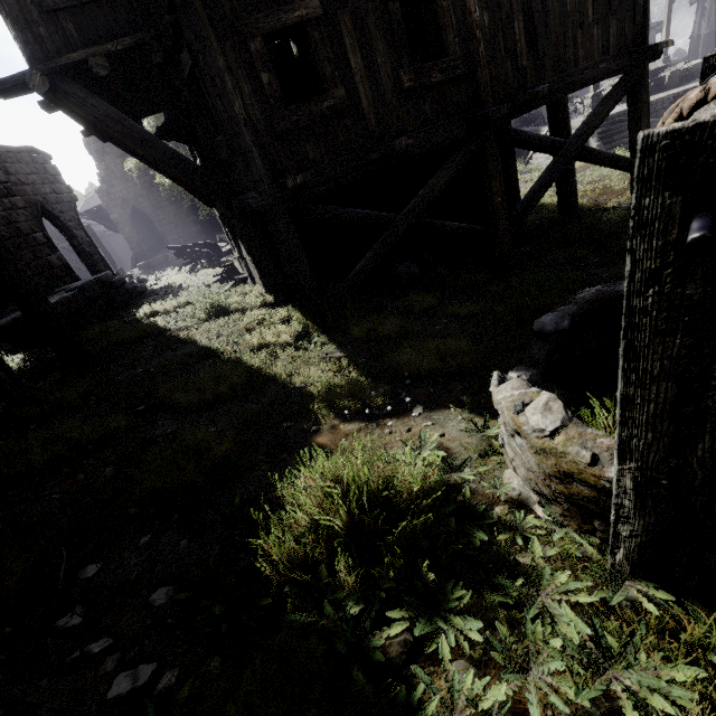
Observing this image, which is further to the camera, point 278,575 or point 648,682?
point 278,575

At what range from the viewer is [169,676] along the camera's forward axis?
1.57 m

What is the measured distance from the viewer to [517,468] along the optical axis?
2.20m

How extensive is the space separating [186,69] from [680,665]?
8611 mm

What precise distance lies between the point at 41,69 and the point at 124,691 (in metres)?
8.69

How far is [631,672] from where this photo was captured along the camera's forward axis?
1300mm

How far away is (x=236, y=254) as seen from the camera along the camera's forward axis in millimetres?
12219

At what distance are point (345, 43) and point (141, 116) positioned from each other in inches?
303

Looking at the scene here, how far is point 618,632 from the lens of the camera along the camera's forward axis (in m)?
1.47

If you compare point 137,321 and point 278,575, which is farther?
point 137,321

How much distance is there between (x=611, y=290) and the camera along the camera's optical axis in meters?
2.61

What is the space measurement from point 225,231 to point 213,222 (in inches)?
893

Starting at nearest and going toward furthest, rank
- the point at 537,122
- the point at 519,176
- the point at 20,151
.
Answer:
the point at 20,151 → the point at 519,176 → the point at 537,122

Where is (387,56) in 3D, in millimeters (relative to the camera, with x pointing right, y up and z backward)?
(498, 5066, -6016)

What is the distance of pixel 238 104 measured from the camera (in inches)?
210

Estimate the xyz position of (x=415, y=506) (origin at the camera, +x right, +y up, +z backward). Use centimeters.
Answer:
(37, -95, -229)

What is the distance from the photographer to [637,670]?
130cm

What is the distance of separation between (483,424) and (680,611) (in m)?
1.54

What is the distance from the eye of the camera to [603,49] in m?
7.66

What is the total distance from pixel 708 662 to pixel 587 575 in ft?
1.37

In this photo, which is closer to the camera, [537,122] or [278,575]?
[278,575]

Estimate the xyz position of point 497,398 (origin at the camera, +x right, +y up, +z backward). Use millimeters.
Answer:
(857, -251, -2203)

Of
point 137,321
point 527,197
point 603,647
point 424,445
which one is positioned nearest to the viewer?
point 603,647
